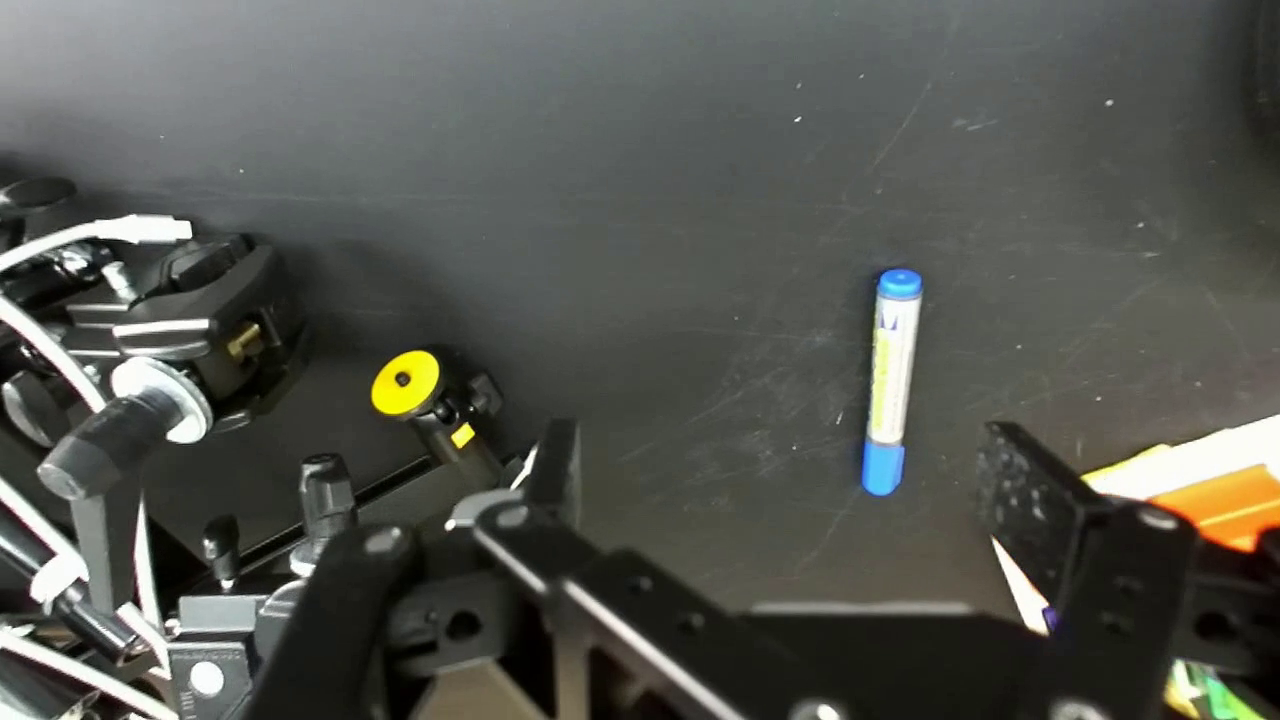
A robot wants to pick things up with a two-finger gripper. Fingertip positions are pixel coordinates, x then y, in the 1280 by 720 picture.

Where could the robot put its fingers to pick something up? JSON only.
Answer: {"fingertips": [[845, 392], [926, 384]]}

